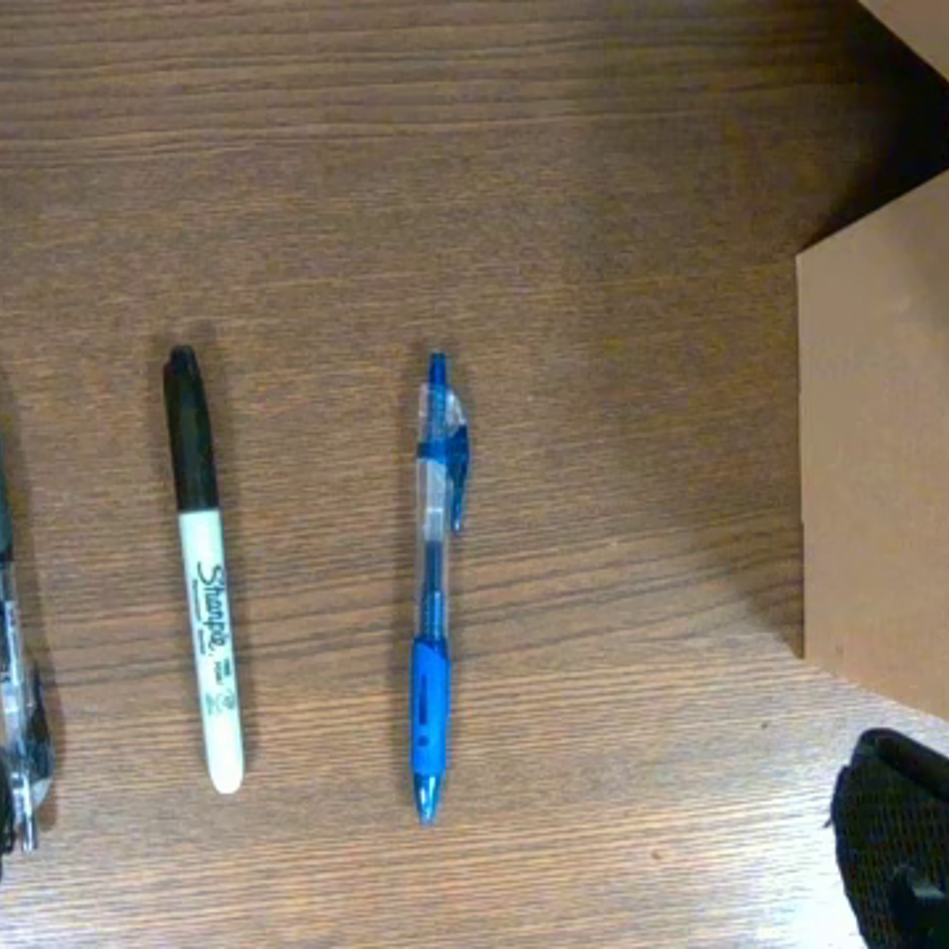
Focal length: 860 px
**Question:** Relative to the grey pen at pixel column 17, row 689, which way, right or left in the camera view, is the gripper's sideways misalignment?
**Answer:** right

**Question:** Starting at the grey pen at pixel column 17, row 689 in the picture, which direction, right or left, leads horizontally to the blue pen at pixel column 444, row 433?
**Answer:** right

